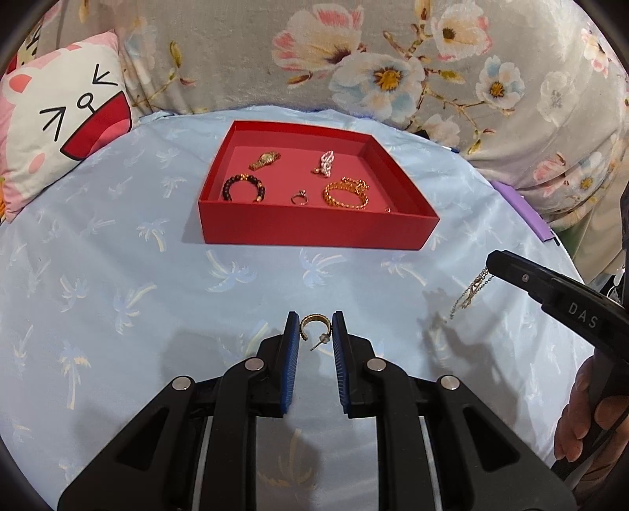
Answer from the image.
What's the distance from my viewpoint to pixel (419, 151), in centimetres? Approx. 45.5 centimetres
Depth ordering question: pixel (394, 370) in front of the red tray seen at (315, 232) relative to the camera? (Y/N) Y
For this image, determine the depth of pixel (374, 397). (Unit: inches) Approx. 2.6 inches
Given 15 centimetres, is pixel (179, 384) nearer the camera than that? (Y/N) Y
